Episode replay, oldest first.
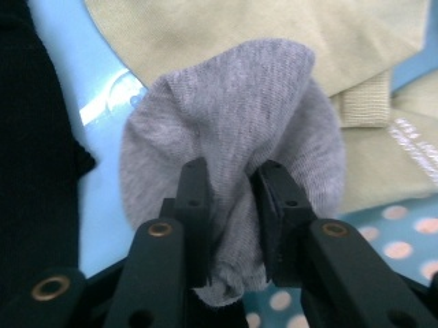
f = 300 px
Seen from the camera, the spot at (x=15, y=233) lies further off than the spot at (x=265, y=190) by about 2.2 centimeters.
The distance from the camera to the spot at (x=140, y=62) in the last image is 11.7 centimeters.
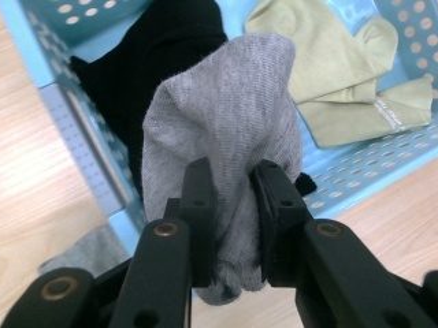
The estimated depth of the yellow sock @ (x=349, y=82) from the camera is 26.4 centimeters.
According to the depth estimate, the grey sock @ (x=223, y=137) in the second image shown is 9.1 centimeters from the camera.
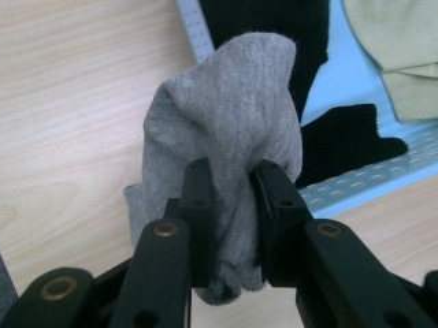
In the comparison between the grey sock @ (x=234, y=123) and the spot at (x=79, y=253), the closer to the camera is the grey sock @ (x=234, y=123).
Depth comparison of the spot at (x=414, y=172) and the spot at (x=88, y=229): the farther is the spot at (x=88, y=229).
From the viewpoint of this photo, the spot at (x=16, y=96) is 21.4 centimeters away.
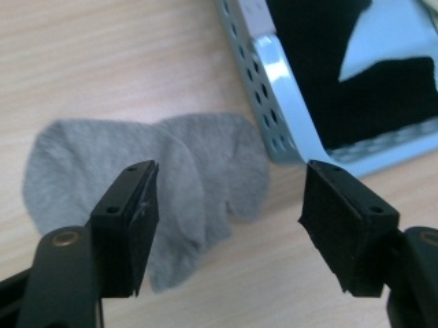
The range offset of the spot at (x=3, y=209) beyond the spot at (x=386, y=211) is 10.5 centimeters.
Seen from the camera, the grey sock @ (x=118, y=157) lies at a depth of 18.9 centimeters.
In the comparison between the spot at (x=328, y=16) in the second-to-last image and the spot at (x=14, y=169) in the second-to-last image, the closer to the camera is the spot at (x=14, y=169) in the second-to-last image.
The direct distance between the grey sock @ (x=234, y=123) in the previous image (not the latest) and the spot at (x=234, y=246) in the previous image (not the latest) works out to 3.7 centimeters.
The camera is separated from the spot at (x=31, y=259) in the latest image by 17.8 centimeters.
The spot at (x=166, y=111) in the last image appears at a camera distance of 19.6 centimeters.
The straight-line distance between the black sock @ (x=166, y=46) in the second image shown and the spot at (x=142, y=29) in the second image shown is 2.5 centimeters.
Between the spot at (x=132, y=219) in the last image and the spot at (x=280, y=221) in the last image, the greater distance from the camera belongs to the spot at (x=280, y=221) in the last image.
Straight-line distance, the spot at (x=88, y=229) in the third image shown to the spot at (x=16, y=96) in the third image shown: 11.4 centimeters.
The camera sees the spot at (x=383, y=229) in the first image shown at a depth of 12.1 centimeters.
